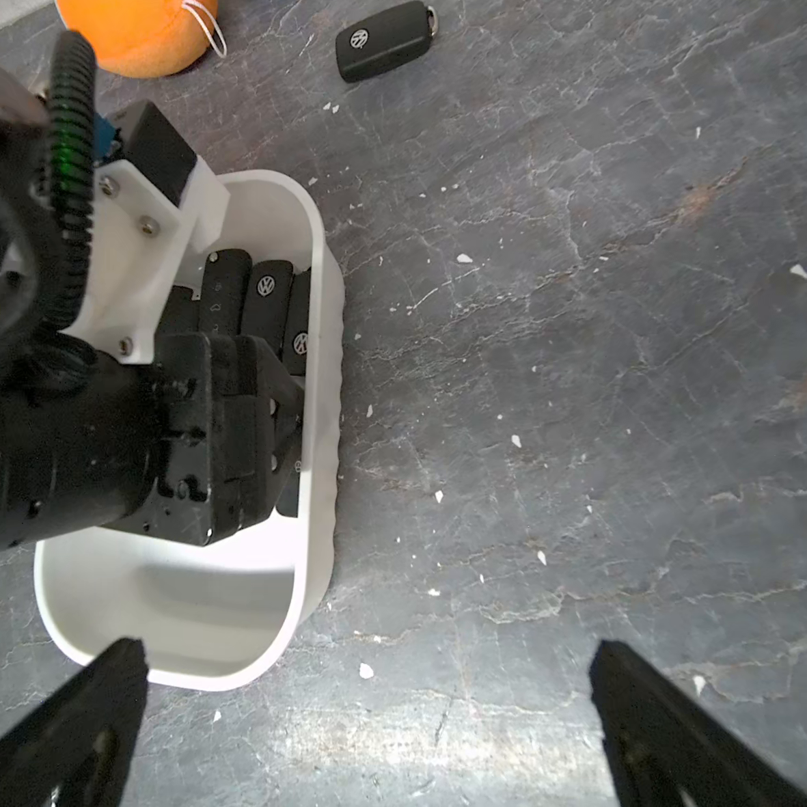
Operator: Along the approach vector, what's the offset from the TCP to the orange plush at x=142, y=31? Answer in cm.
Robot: Approx. 32.0 cm.
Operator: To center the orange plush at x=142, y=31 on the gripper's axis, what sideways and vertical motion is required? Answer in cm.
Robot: Shift 16.2 cm left and 15.7 cm up.
